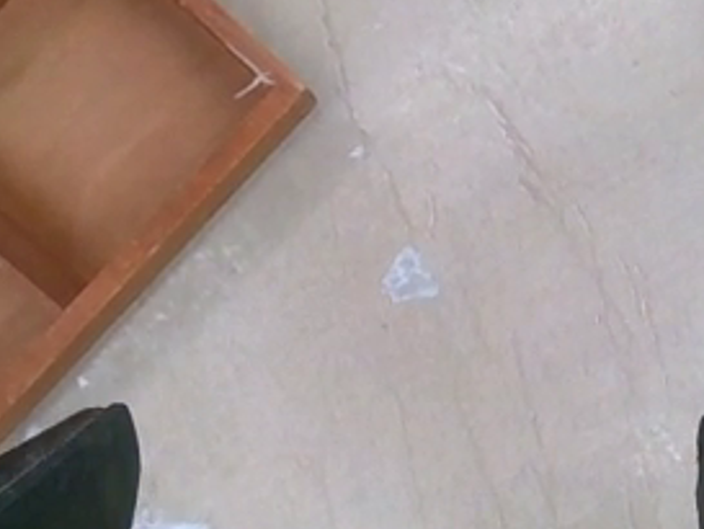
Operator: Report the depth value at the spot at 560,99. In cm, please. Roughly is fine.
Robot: 34 cm
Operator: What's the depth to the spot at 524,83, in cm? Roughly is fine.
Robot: 34 cm
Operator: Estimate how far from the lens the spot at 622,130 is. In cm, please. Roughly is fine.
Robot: 34 cm
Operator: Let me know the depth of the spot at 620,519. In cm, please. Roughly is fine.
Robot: 35 cm
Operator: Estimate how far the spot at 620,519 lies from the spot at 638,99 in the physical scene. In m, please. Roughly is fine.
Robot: 0.13 m
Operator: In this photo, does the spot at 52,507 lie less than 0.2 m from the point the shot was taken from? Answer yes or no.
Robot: yes
